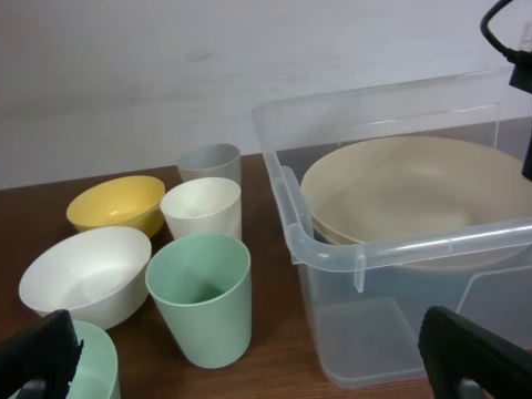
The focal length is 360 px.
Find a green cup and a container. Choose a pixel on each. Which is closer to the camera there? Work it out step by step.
Green cup: pixel (198, 276), depth ≈ 29.6 cm
Container: pixel (531, 294), depth ≈ 20.3 cm
Comparison: 20.3 < 29.6
Closer: container
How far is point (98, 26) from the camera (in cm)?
50.9
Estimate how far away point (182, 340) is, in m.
0.25
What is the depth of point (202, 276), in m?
0.30
